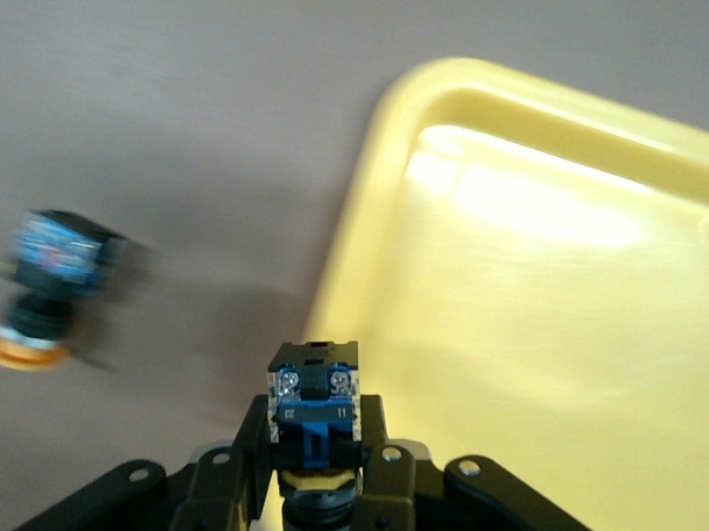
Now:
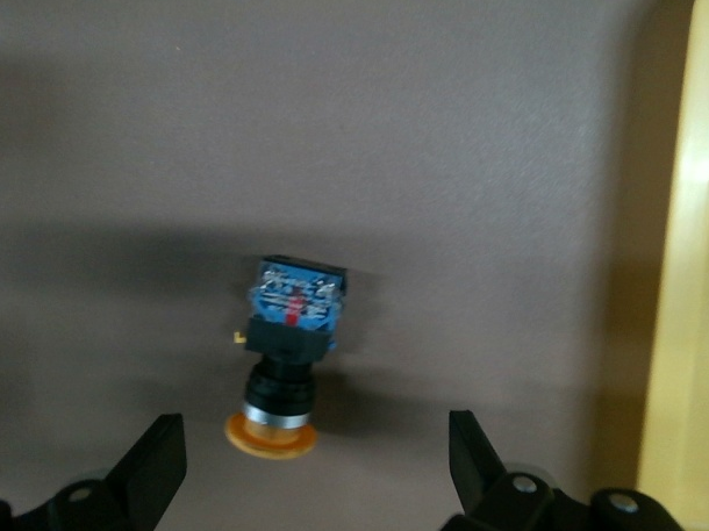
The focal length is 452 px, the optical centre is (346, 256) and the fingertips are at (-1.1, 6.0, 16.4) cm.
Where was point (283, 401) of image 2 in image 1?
[33, 327]
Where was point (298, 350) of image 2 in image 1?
[49, 289]
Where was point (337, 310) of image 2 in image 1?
[91, 266]
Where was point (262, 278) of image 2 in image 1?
[28, 226]
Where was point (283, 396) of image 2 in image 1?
[35, 323]
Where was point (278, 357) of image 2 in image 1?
[38, 292]
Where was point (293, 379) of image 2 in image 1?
[46, 311]
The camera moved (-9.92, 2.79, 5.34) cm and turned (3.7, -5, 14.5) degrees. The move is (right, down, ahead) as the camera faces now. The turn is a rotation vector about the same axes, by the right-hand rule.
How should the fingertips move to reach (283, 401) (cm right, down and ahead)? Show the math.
In image 1: (33, 327)
Lens distortion: small
Corrected for the turn = (33, 327) rotated by (-3.7, 5, -14.5) degrees = (113, 422)
Shift in x = 113 - 283 = -170 px
Pixels from centre = 113 - 346 = -233 px
Depth = (focal length * move right - pixels from centre * move ahead) / shift = (452 * (-9.92) - (-233) * 5.34) / (-170) = (-4483.84 - (-1244.22)) / (-170) = -3239.62 / (-170) = 19.1 cm
Right of the camera = (x - centre x) * depth / focal length = (283 - 346) * 19.1 / 452 = -2.7 cm
Down from the camera = (y - centre y) * depth / focal length = (401 - 256) * 19.1 / 452 = 6.1 cm
From the fingertips = (right, down, depth) - fingertips = (-2.7, 6.1, 19.1) - (-1.1, 6.0, 16.4) = (-1.6, 0.1, 2.7) cm
Would closing now pinch that exact spot? no
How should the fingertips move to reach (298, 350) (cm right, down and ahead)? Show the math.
In image 1: (49, 289)
Lens distortion: small
Corrected for the turn = (49, 289) rotated by (-3.7, 5, -14.5) degrees = (119, 382)
Shift in x = 119 - 298 = -179 px
Pixels from centre = 119 - 346 = -227 px
Depth = (focal length * move right - pixels from centre * move ahead) / shift = (452 * (-9.92) - (-227) * 5.34) / (-179) = (-4483.84 - (-1212.18)) / (-179) = -3271.66 / (-179) = 18.3 cm
Right of the camera = (x - centre x) * depth / focal length = (298 - 346) * 18.3 / 452 = -1.9 cm
Down from the camera = (y - centre y) * depth / focal length = (350 - 256) * 18.3 / 452 = 3.8 cm
From the fingertips = (right, down, depth) - fingertips = (-1.9, 3.8, 18.3) - (-1.1, 6.0, 16.4) = (-0.8, -2.2, 1.9) cm
Would closing now pinch that exact spot? no
